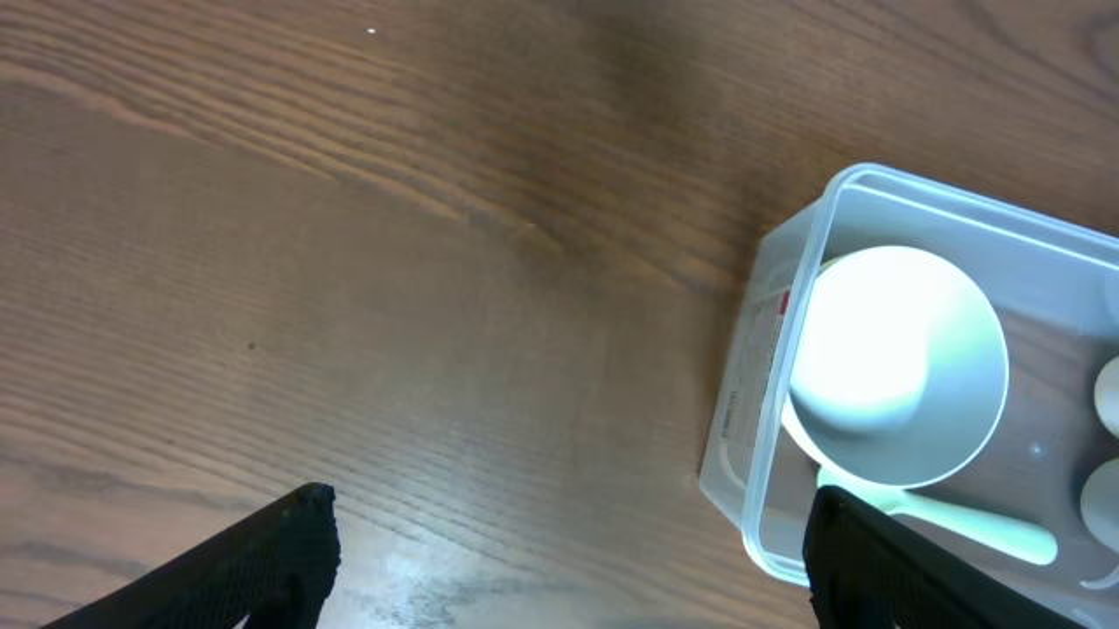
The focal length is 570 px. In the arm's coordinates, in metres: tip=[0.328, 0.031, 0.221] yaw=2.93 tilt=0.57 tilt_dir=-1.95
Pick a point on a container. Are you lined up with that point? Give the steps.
Container: pixel (1039, 261)
Where the gripper would land: (518, 415)
Error right in the image ≈ 0.258 m
Error up in the image ≈ 0.083 m
Image right, in the arm's axes = (cos(yaw), sin(yaw)) = (cos(2.93), sin(2.93)) = (-0.978, 0.210)
Image up, in the arm's axes = (-sin(yaw), cos(yaw)) = (-0.210, -0.978)
Move = error right * image right + error up * image up = 0.258 * (-0.978, 0.210) + 0.083 * (-0.210, -0.978) = (-0.270, -0.027) m
Target = tip + move = (0.328, 0.031) + (-0.270, -0.027) = (0.058, 0.004) m
Length of the move = sqrt((-0.270)^2 + (-0.027)^2) = 0.271 m
Lined up (within 0.02 m)? 0.271 >= 0.02, so no
